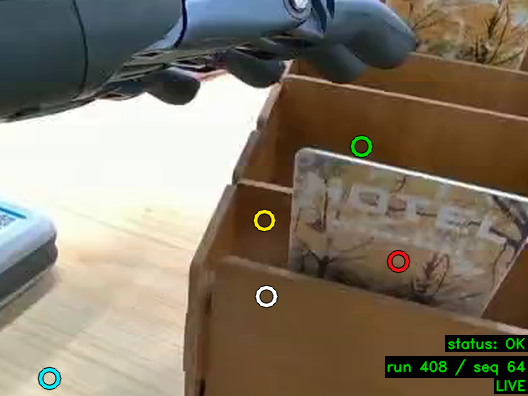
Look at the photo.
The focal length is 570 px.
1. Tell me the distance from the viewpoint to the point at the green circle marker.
It's roughly 19.1 cm from the lens.
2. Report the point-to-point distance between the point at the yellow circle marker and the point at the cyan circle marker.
Somewhere around 9.2 cm.
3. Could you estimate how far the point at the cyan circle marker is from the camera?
It's roughly 18.6 cm from the lens.
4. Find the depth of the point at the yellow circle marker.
Estimated at 16.3 cm.
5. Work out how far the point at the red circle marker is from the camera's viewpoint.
Roughly 13.3 cm from the viewpoint.
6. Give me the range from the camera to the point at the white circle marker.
The depth is 14.3 cm.
